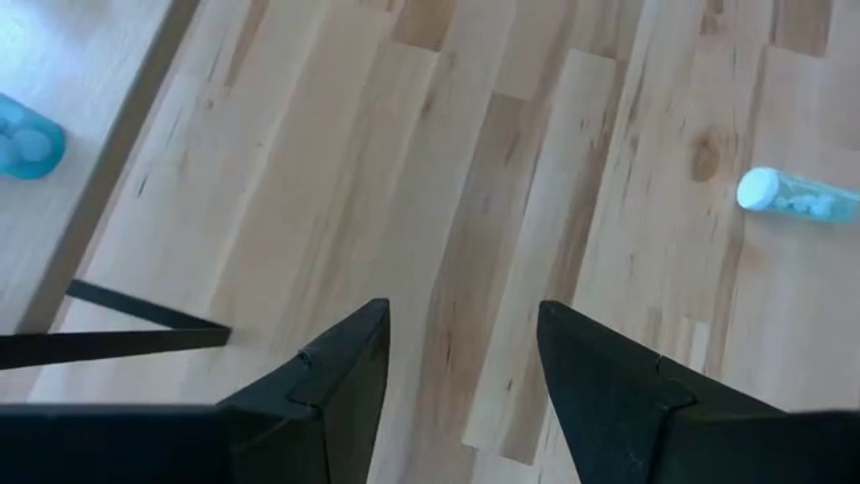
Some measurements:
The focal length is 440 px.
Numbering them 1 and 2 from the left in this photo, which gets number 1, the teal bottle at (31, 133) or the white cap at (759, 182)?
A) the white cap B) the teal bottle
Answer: B
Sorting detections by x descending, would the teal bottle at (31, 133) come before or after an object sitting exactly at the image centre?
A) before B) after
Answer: B
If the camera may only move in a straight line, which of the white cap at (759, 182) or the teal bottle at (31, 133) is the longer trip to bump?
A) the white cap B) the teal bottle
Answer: A
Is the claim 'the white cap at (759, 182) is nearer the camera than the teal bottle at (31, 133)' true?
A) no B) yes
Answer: A
